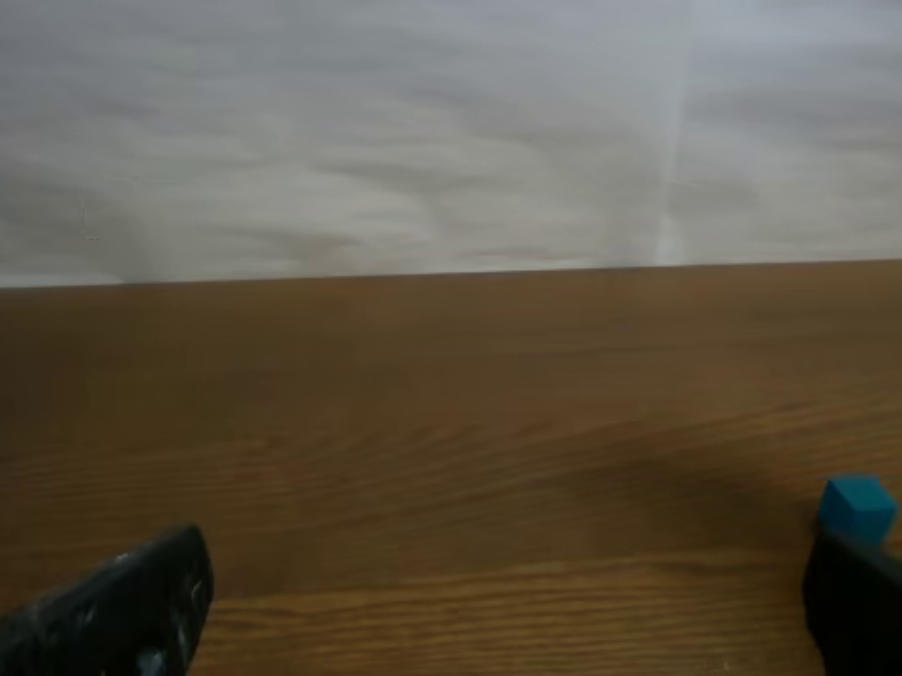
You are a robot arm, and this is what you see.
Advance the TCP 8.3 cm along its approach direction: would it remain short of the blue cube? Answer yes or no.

Yes.

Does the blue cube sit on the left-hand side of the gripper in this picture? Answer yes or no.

No.

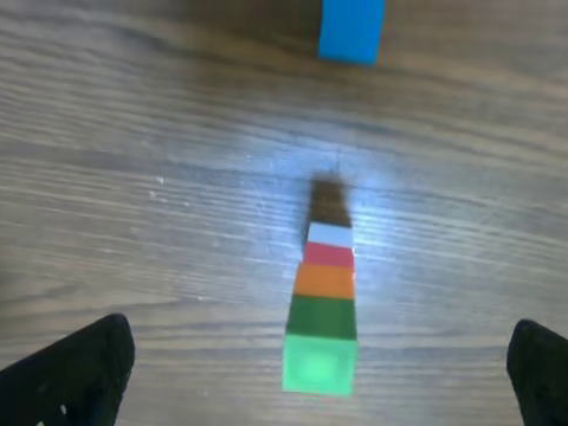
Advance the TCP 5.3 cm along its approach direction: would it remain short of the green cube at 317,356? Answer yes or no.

No.

